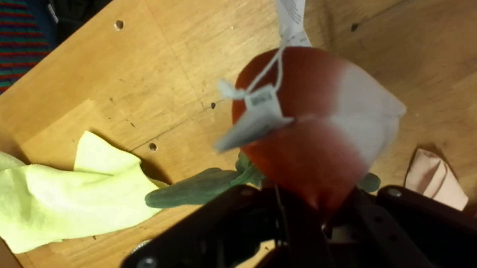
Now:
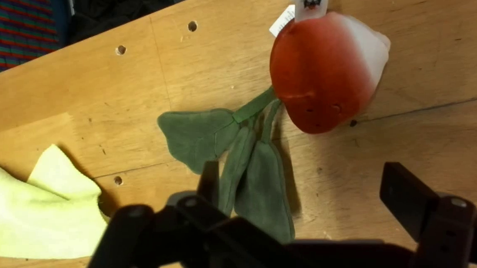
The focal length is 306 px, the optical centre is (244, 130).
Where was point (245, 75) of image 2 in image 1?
[241, 12]
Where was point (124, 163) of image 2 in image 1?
[153, 129]
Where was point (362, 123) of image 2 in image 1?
[363, 24]
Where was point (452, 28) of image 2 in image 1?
out of view
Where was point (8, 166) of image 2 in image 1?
[53, 162]
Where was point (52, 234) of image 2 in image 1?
[111, 208]
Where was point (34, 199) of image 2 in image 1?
[84, 183]
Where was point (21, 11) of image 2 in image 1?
[9, 31]
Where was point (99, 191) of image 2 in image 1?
[138, 160]
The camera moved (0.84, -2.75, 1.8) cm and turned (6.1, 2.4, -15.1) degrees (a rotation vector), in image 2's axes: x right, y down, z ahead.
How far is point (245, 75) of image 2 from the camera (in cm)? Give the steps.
Match in image 1: (241, 12)
Lens distortion: small
With the camera's turn undone = (241, 12) rotated by (-6.1, -2.4, 15.1) degrees = (254, 49)
Shift in y = 49 - 75 = -26 px
Pixels from centre = 49 - 130 = -81 px
Depth = (focal length · move down - pixels from centre · move ahead) / shift = (306 · (-2.75) - (-81) · 1.8) / (-26) = (-841.5 - (-145.8)) / (-26) = -695.7 / (-26) = 26.8 cm
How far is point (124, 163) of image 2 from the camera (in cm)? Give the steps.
Match in image 1: (153, 129)
Lens distortion: small
With the camera's turn undone = (153, 129) rotated by (-6.1, -2.4, 15.1) degrees = (138, 136)
Shift in y = 136 - 163 = -27 px
Pixels from centre = 136 - 130 = 6 px
Depth = (focal length · move down - pixels from centre · move ahead) / shift = (306 · (-2.75) - 6 · 1.8) / (-27) = (-841.5 - 10.8) / (-27) = -852.3 / (-27) = 31.6 cm
